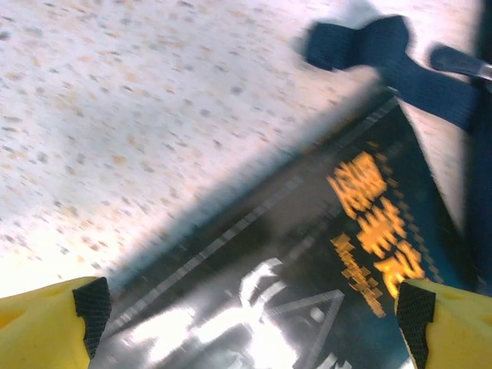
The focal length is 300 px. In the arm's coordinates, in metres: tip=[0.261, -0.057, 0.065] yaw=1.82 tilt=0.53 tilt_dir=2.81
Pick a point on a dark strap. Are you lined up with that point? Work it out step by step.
Dark strap: at (378, 45)
Going straight down, the gripper lands at: (217, 257)
Gap right in the picture ~ 0.074 m
Gap up in the picture ~ 0.099 m
Picture right, in the arm's axes = (cos(yaw), sin(yaw)) = (cos(1.82), sin(1.82)) = (-0.247, 0.969)
Picture up, in the arm's axes = (-sin(yaw), cos(yaw)) = (-0.969, -0.247)
Move = gap right * picture right + gap up * picture up = 0.074 * (-0.247, 0.969) + 0.099 * (-0.969, -0.247) = (-0.114, 0.047) m
New position = tip + move = (0.261, -0.057) + (-0.114, 0.047) = (0.147, -0.010) m
Length of the move = sqrt((-0.114)**2 + 0.047**2) = 0.123 m
Lined up (within 0.02 m)? 0.123 >= 0.02, so no
